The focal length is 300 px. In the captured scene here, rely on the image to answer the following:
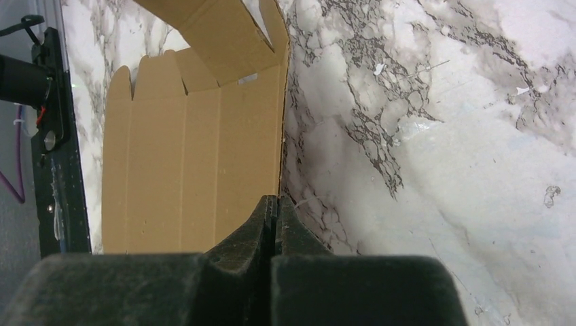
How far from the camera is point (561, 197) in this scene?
0.517 ft

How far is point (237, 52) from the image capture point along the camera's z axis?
21.3 centimetres

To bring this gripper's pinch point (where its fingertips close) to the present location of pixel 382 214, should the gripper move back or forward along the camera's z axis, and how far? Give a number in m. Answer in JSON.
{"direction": "forward", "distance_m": 0.053}

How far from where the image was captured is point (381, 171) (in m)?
0.205

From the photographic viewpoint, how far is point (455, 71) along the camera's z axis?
18.7cm

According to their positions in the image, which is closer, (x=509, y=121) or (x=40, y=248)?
(x=509, y=121)

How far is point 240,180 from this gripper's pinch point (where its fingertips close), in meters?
0.079

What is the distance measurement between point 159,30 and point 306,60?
0.204 meters

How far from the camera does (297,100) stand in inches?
9.52

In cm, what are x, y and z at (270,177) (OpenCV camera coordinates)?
(-1.3, 0.9, 19.5)

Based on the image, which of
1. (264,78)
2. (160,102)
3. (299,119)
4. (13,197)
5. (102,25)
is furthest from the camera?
(13,197)

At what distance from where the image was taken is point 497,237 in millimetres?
170

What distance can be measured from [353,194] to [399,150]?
4.4 cm

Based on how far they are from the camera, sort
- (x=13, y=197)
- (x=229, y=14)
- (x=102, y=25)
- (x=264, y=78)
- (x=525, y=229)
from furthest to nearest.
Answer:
(x=13, y=197), (x=102, y=25), (x=264, y=78), (x=229, y=14), (x=525, y=229)

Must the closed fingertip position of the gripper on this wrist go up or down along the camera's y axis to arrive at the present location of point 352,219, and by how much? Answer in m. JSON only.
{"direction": "down", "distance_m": 0.021}

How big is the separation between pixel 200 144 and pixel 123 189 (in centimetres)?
13.7

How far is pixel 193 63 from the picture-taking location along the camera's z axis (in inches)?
10.90

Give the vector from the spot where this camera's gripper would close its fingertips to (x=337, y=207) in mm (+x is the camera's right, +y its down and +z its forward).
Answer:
(40, 13, 69)

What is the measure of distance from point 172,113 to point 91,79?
0.671 feet

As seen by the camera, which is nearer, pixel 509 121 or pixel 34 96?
pixel 509 121

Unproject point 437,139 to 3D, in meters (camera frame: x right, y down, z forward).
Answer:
(0.095, -0.016, 0.189)

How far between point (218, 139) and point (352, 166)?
112mm

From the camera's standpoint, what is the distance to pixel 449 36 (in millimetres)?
190

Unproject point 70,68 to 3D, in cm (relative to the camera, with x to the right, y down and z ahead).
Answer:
(-32.8, -14.4, 43.7)

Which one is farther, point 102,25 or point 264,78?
point 102,25

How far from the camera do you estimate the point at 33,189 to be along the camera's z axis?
46.0 cm
